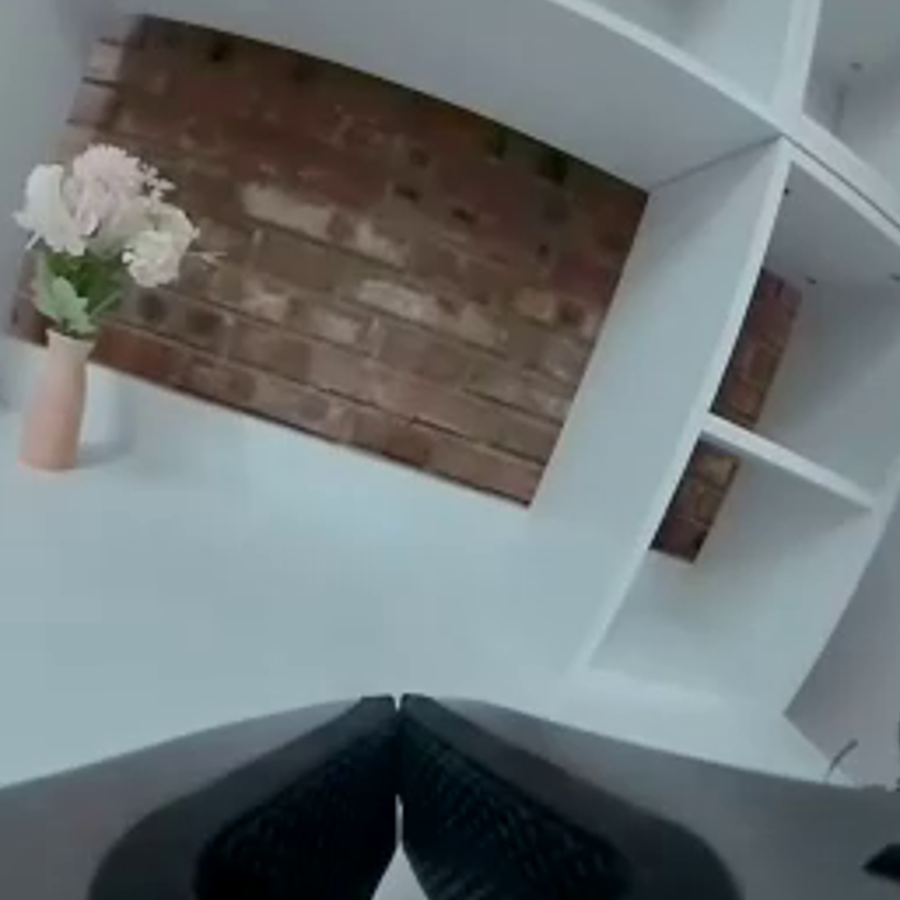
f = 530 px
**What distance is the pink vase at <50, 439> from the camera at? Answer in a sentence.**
The z-distance from the camera to the pink vase at <50, 439> is 45.2cm.

